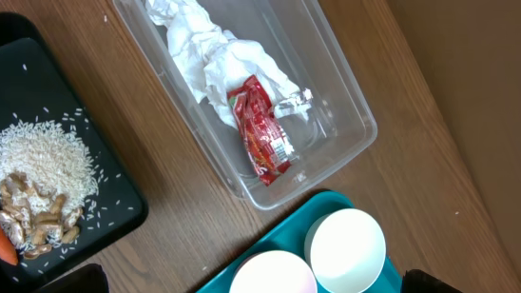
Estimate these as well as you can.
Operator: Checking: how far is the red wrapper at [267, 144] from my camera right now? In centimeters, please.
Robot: The red wrapper at [267, 144] sits about 40.8 centimeters away.
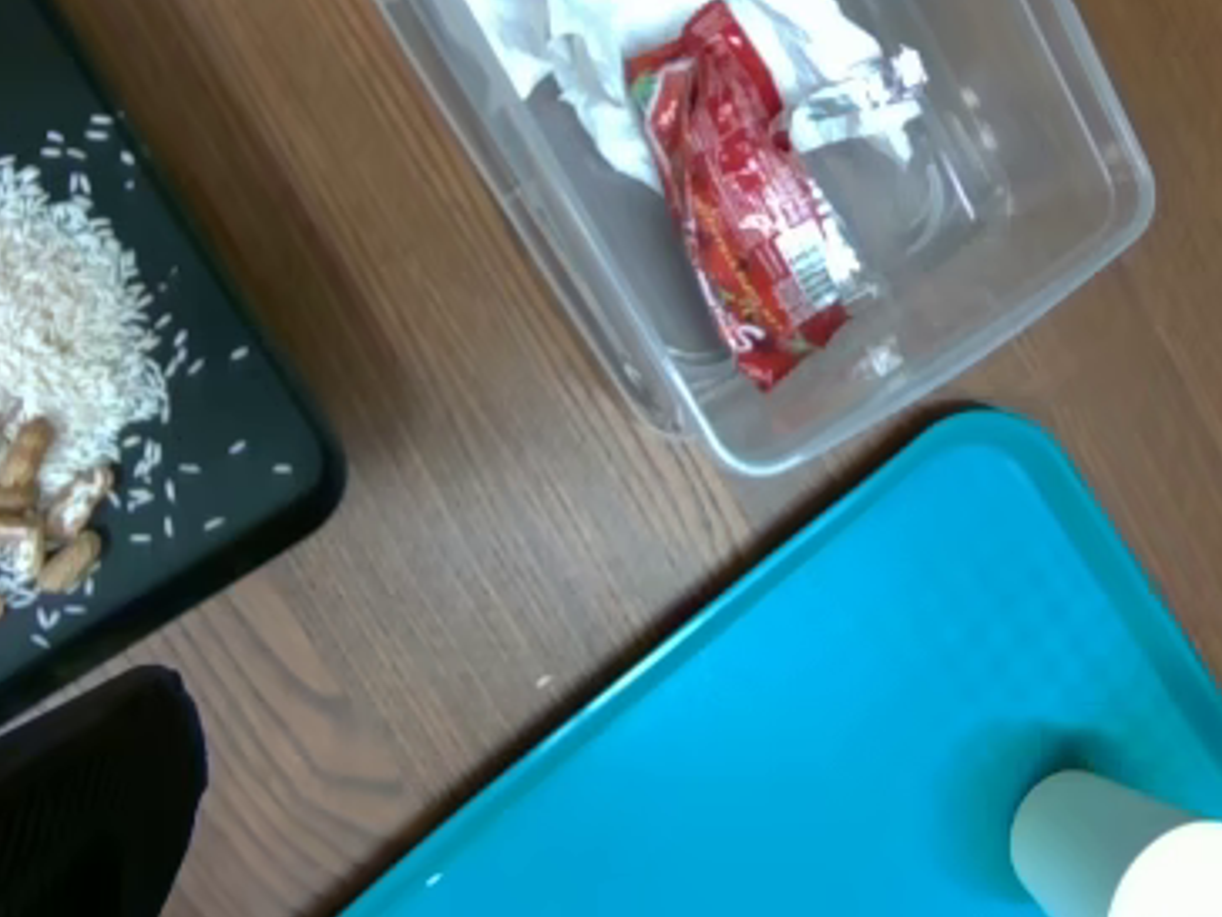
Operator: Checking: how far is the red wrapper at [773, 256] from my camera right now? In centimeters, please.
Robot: The red wrapper at [773, 256] sits about 41.1 centimeters away.
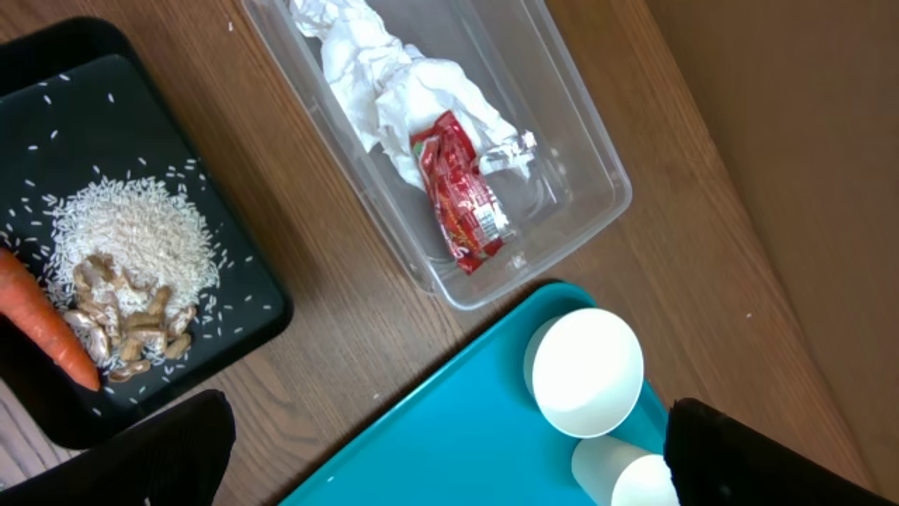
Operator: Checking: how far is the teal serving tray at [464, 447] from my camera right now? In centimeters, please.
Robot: The teal serving tray at [464, 447] sits about 43.9 centimeters away.
